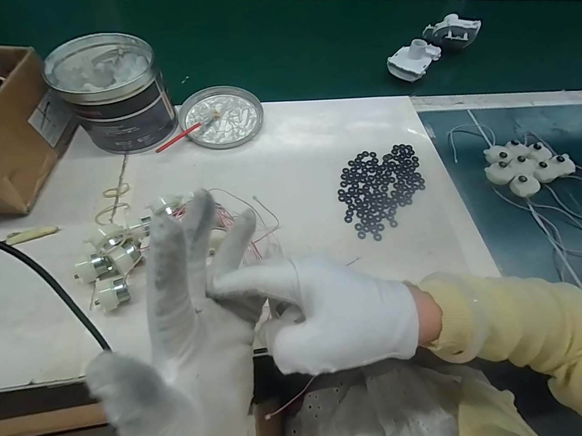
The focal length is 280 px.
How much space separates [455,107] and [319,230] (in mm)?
352

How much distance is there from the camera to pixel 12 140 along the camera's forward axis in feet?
1.099

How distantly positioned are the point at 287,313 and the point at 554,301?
0.230 meters

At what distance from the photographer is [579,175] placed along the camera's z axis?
40.2 centimetres

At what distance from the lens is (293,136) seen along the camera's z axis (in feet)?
1.441

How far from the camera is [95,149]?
414 mm

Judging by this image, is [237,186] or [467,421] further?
[237,186]

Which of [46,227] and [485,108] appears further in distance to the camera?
[485,108]

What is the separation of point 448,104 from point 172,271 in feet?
1.769

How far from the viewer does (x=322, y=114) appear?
18.18 inches

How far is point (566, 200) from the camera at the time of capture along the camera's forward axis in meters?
0.383

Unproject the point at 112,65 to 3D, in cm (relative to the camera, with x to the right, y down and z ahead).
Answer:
(-26.6, -22.8, 42.3)

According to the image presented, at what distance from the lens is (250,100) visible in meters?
0.470

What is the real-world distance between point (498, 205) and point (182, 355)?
1.411 ft

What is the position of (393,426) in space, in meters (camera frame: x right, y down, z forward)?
(0.122, 0.248, 0.333)

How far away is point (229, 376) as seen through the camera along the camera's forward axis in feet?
0.591

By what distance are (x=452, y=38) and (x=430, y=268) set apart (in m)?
0.493

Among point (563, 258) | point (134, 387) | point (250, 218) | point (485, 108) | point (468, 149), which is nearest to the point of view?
point (134, 387)

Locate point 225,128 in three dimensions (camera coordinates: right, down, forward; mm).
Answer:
(-103, -143, 446)

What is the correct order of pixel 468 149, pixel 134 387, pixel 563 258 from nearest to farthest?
1. pixel 134 387
2. pixel 563 258
3. pixel 468 149

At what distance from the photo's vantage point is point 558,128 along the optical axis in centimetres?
46.1

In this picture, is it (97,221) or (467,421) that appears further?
(97,221)

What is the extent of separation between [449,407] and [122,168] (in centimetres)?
51.9
